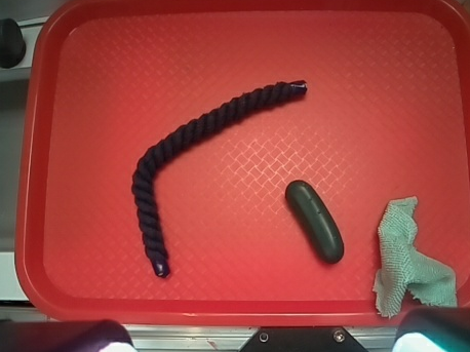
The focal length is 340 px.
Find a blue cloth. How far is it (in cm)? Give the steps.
Location: (409, 261)
Edge pixels: (400, 199), (417, 300)
Size in the image = √((417 − 400)² + (300 − 199)²) = 102 px
Real size ≈ 8.3 cm
Depth = focal length × real size ÷ size in the image = 340 × 8.3 ÷ 102 = 27.7 cm
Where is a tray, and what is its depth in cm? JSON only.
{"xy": [250, 307], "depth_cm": 28.1}
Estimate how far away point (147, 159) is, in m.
0.29
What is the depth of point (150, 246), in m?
0.29
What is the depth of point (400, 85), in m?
0.30
